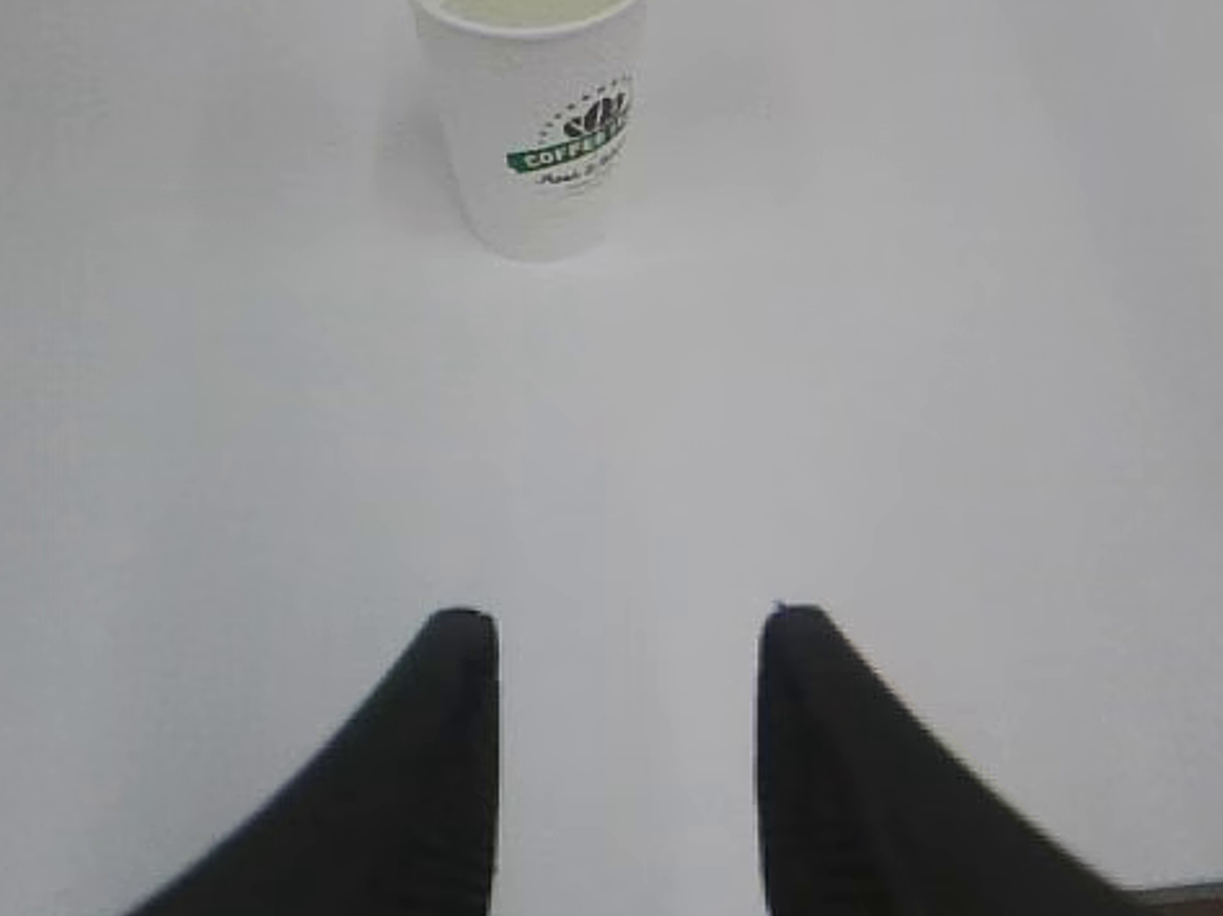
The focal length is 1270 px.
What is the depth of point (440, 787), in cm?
9.0
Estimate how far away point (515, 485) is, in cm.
41.6
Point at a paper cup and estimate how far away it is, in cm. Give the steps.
Location: (533, 60)
Opposite edges: (430, 67), (637, 67)
Size in pixels = 637 - 430 = 207 px
Actual size ~ 6.8 cm
Depth = focal length * actual size / size in pixels = 1270 * 6.8 / 207 = 41.7 cm
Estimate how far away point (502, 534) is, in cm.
40.5
